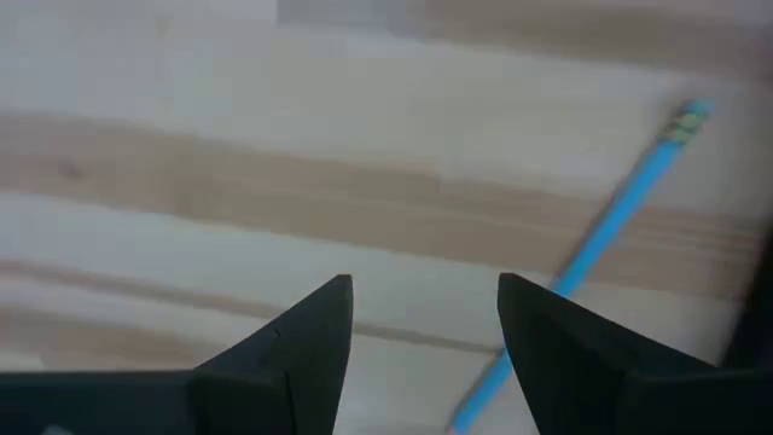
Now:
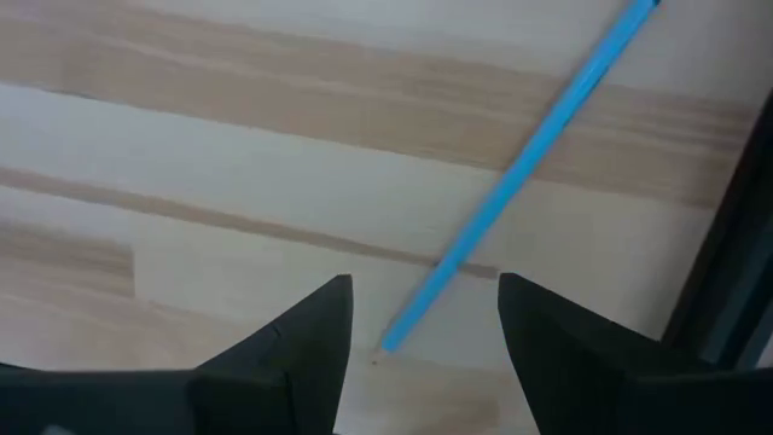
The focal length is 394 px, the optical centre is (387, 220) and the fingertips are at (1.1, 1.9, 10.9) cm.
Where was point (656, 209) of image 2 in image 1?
[690, 303]
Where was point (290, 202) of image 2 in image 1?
[372, 304]
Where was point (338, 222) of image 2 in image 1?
[413, 320]
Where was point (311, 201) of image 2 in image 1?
[389, 302]
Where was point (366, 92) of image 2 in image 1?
[440, 214]
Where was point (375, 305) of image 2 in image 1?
[444, 390]
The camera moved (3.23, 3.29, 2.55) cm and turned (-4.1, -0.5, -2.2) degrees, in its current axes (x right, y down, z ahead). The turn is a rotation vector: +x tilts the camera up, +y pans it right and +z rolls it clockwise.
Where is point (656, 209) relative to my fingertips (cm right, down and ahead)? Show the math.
Match in image 1: (690, 303)
Lens distortion: small
With the camera's turn undone = (690, 303) rotated by (4.1, 0.5, 2.2) degrees = (689, 286)
Shift in y = 286 − 209 = 77 px
Pixels from centre = 286 − 220 = 66 px
Depth = (focal length × move down − pixels from centre × move ahead) ÷ shift = (394 × 3.29 − 66 × 2.55) ÷ 77 = (1296.26 − 168.3) ÷ 77 = 1127.96 ÷ 77 = 14.6 cm
Right of the camera ≈ 10.1 cm
Down from the camera ≈ -0.4 cm
From the fingertips = (right, down, depth) − fingertips = (10.1, -0.4, 14.6) − (1.1, 1.9, 10.9) = (9.0, -2.3, 3.7) cm
Between the fingers? no
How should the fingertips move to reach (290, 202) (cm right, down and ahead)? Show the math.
Match in image 1: (372, 304)
Lens distortion: small
With the camera's turn undone = (372, 304) rotated by (4.1, 0.5, 2.2) degrees = (373, 274)
Shift in x = 373 − 290 = 83 px
Pixels from centre = 373 − 387 = -14 px
Depth = (focal length × move right − pixels from centre × move ahead) ÷ shift = (394 × 3.23 − (-14) × 2.55) ÷ 83 = (1272.62 − (-35.7)) ÷ 83 = 1308.32 ÷ 83 = 15.8 cm
Right of the camera = (x − centre x) × depth ÷ focal length = (290 − 387) × 15.8 ÷ 394 = -3.9 cm
Down from the camera = (y − centre y) × depth ÷ focal length = (202 − 220) × 15.8 ÷ 394 = -0.7 cm
From the fingertips = (right, down, depth) − fingertips = (-3.9, -0.7, 15.8) − (1.1, 1.9, 10.9) = (-5.0, -2.6, 4.9) cm
Between the fingers? no
